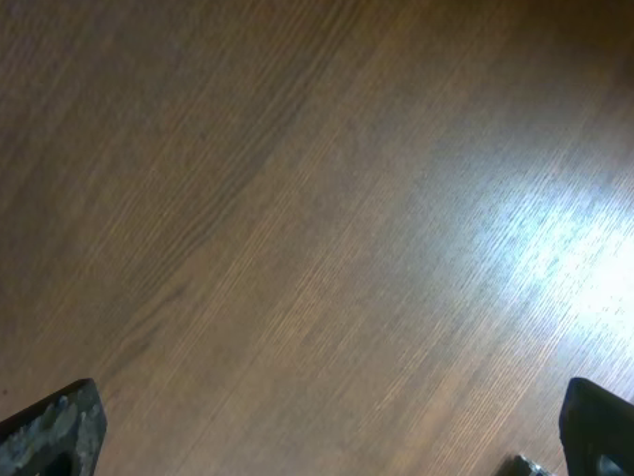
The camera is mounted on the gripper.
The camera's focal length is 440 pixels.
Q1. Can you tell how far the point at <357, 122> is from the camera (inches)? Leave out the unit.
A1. 13.1

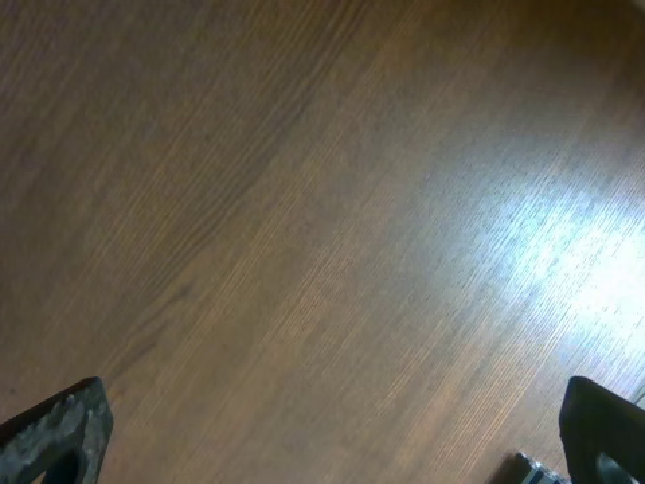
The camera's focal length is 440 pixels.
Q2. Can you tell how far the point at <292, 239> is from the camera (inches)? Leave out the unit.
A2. 13.4

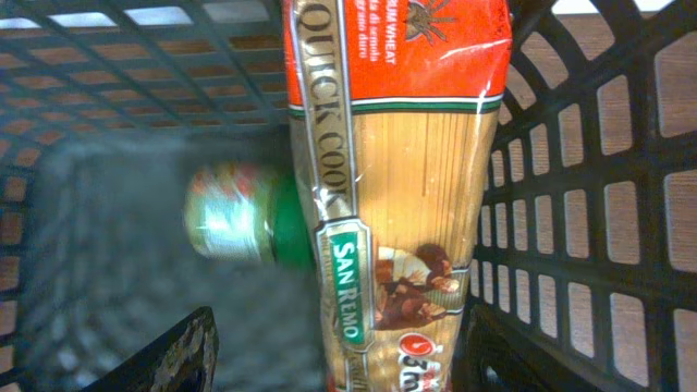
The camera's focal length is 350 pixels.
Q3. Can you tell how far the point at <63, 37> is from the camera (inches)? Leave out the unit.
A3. 6.5

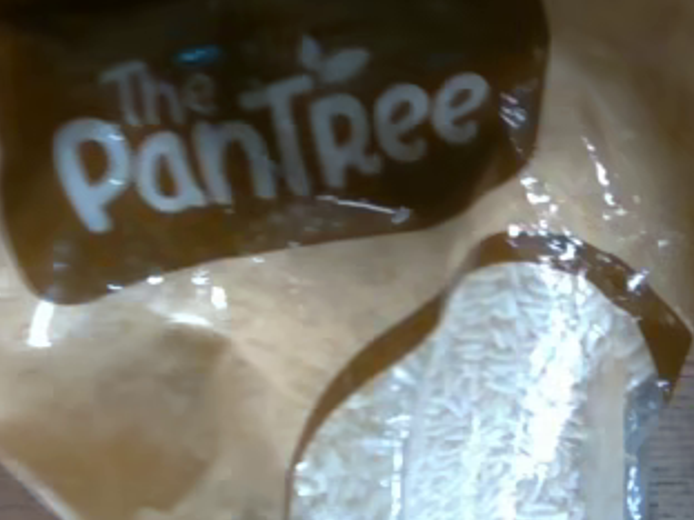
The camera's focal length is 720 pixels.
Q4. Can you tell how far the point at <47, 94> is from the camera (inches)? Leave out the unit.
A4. 3.4

